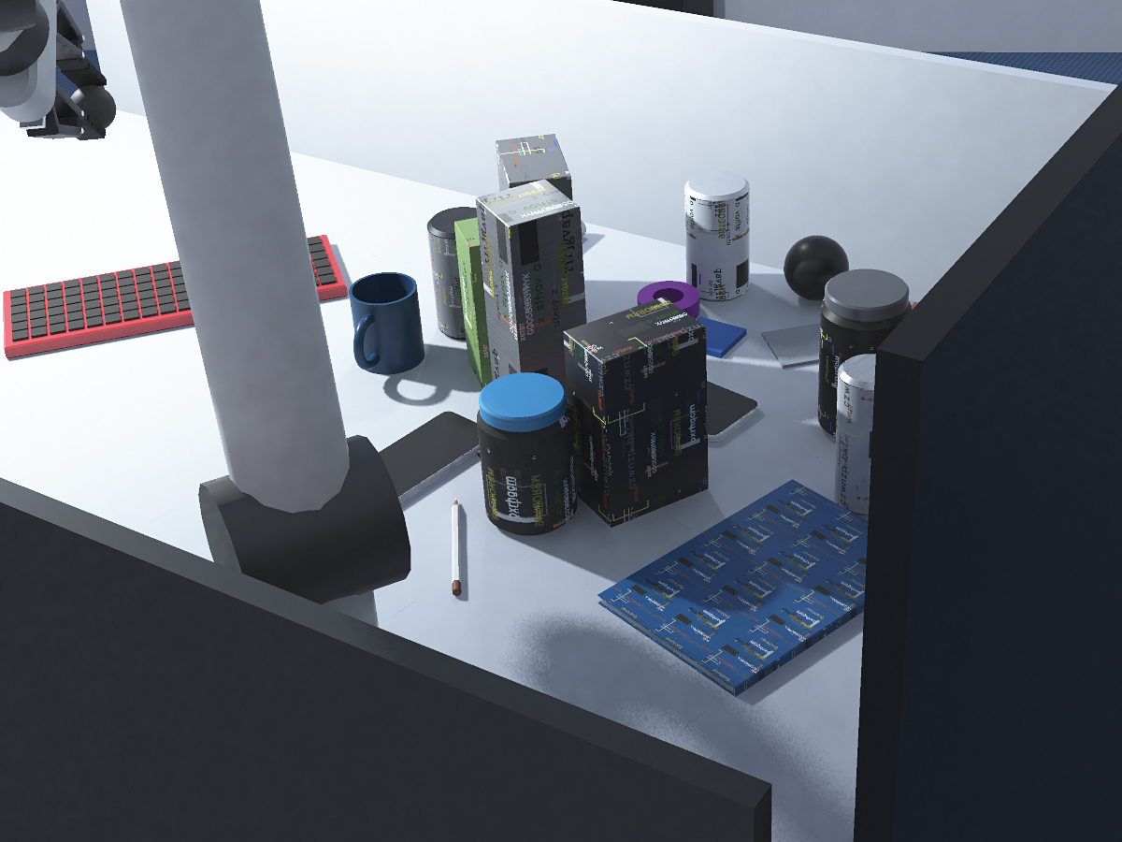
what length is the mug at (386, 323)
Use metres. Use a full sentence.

The longest visible dimension of the mug at (386, 323) is 0.10 m.

